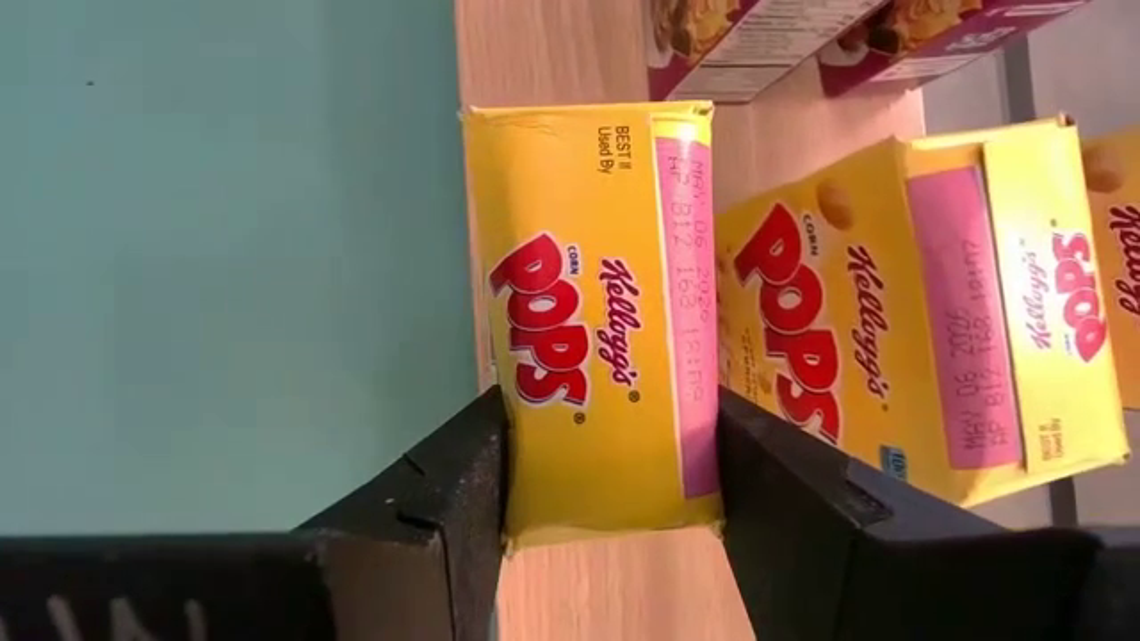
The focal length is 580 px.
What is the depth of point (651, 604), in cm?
21.8
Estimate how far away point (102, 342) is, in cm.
22.3
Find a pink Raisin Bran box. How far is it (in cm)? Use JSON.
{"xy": [725, 45], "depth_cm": 17.6}
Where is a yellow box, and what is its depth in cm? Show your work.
Pixel: (592, 178)
Endpoints: (587, 107), (602, 533)
Size in pixels = sqrt((602 - 587)**2 + (533 - 107)**2) = 426 px
Real size ~ 6.3 cm
Distance from the camera = focal length * real size / size in pixels = 580 * 6.3 / 426 = 8.6 cm
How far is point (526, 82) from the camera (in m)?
0.214
